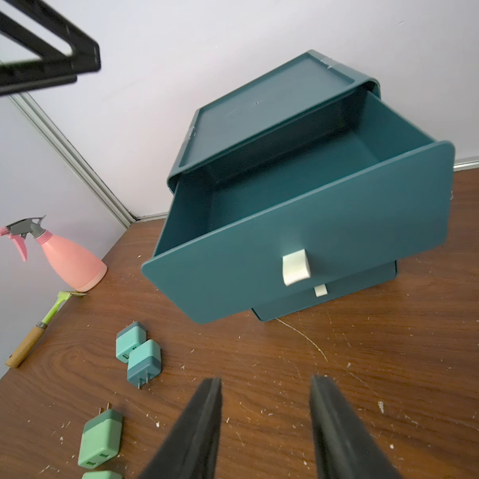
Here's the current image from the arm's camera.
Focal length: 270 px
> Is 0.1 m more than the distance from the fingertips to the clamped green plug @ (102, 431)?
No
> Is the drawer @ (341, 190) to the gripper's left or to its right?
Right
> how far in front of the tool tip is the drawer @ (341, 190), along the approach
0.082 m
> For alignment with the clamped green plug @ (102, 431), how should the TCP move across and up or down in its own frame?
0.187 m left; 0.259 m down
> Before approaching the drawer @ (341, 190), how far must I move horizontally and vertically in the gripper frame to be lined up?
0.049 m right; 0.044 m up
